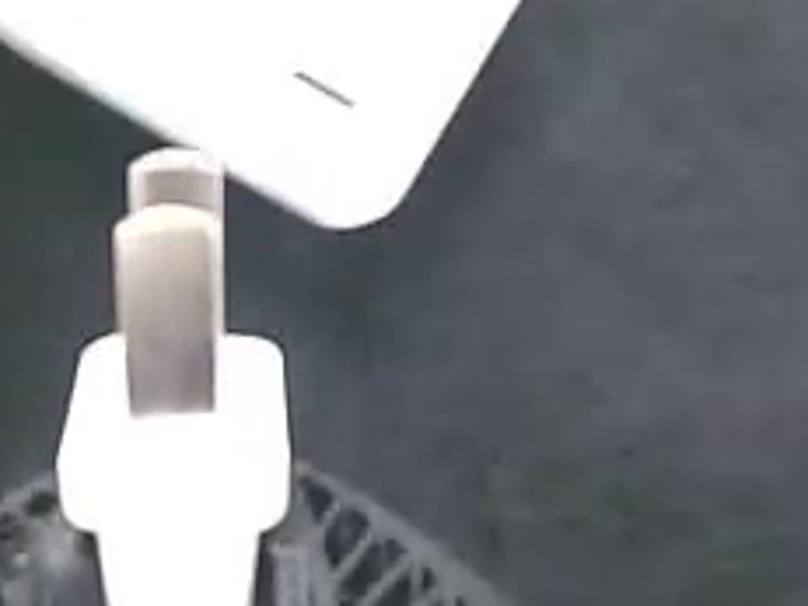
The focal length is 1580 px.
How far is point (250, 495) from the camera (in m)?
0.115
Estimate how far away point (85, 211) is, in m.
0.144
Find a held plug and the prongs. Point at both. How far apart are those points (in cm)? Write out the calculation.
Held plug: pixel (180, 436), depth ~ 11.4 cm
Prongs: pixel (173, 278), depth ~ 10.9 cm
Difference across the image ~ 1.1 cm
Depth difference = 11.4 - 10.9 = 0.5 cm
Distance = sqrt(difference across the image**2 + depth difference**2) = sqrt(1.1**2 + 0.5**2) = 1.2 cm
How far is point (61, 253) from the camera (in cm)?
14.5
